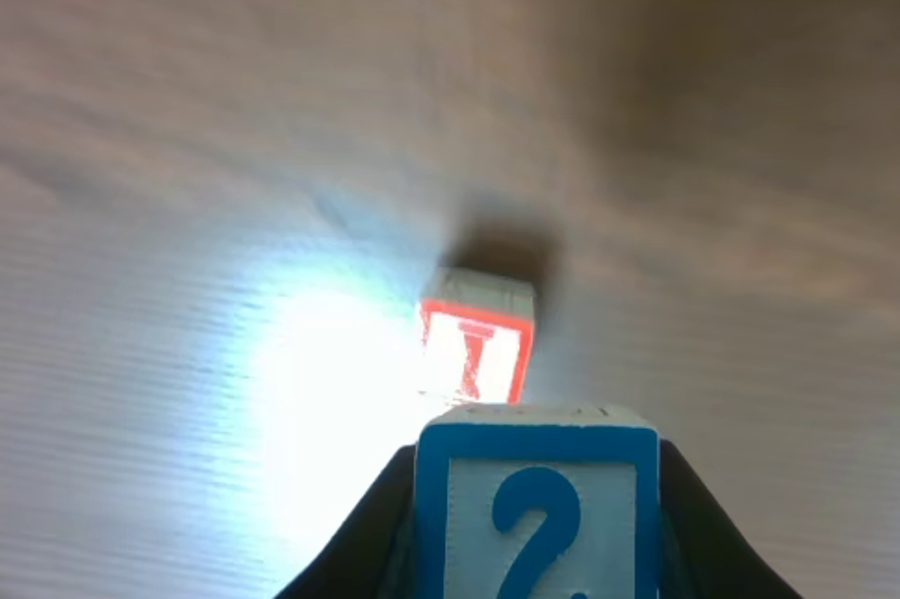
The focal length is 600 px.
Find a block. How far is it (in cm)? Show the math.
Pixel: (537, 477)
Edges: (414, 506), (657, 506)
Size in the image = 657 - 414 = 243 px
Real size ≈ 3.1 cm
Depth = focal length · real size / size in the image = 600 · 3.1 / 243 = 7.7 cm
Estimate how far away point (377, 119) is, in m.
0.159
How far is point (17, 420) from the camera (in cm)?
18.2
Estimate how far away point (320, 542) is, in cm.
19.5
